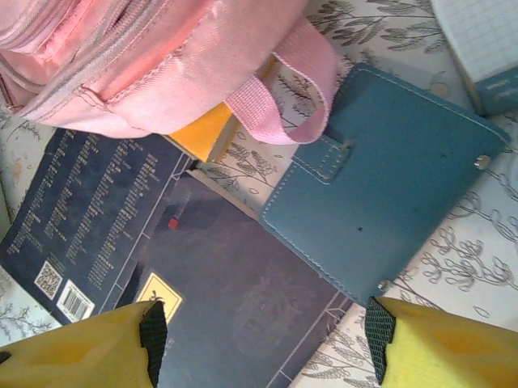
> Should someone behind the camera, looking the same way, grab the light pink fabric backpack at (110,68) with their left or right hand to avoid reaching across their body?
left
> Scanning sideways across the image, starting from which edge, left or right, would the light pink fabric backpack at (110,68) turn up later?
right
